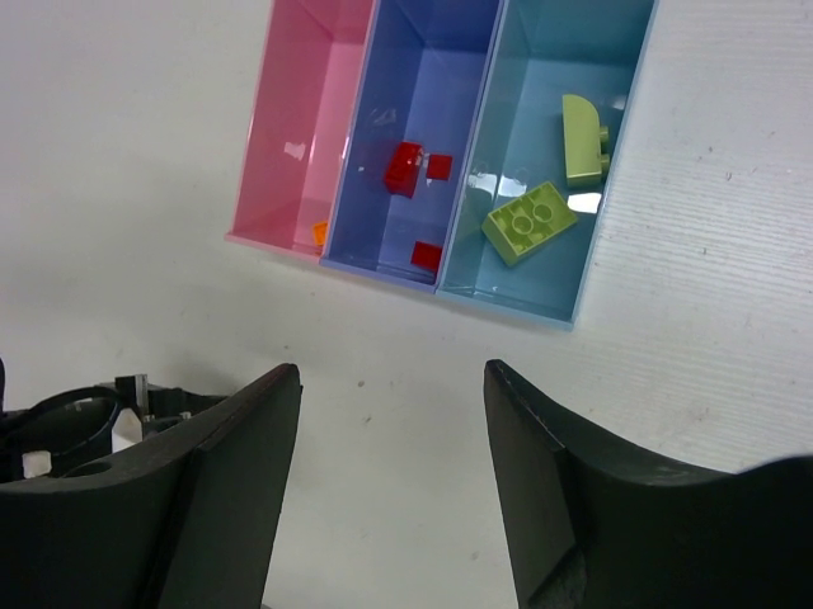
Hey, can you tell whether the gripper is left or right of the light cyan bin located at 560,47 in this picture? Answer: left
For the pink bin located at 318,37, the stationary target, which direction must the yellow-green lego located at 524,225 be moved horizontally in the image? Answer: left
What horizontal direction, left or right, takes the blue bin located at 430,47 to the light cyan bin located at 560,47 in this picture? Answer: right
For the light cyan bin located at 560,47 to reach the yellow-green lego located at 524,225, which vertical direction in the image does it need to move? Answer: down
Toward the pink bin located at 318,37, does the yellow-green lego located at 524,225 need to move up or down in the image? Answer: up
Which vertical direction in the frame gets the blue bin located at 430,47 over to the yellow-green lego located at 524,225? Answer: down
